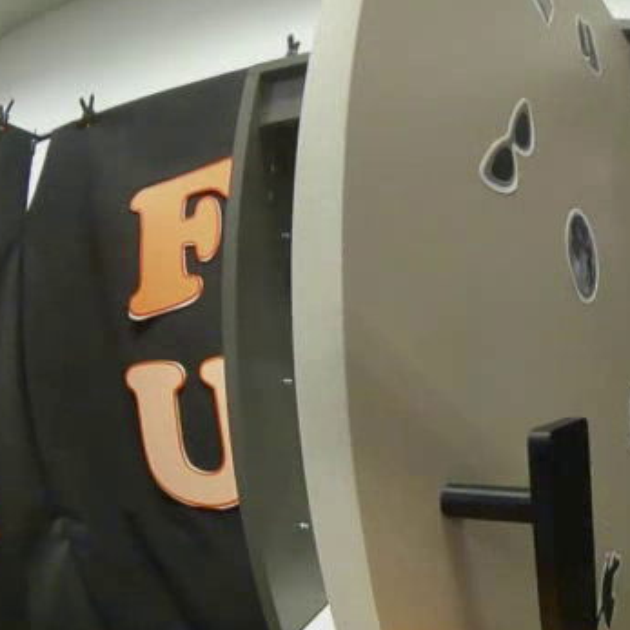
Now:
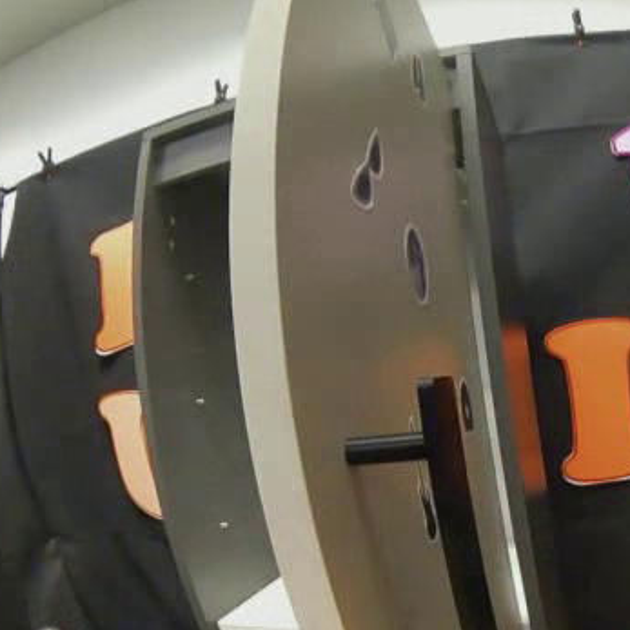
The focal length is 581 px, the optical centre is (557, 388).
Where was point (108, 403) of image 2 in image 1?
[136, 374]
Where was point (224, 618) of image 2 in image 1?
out of view
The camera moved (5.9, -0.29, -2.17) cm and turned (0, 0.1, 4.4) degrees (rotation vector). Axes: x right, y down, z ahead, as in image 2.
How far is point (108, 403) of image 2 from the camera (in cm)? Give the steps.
In image 1: (136, 374)
Lens distortion: too large to triangulate
Estimated depth: about 37.6 cm
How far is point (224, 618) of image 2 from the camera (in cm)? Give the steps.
In image 1: out of view, so can't triangulate
Estimated depth: about 20.8 cm
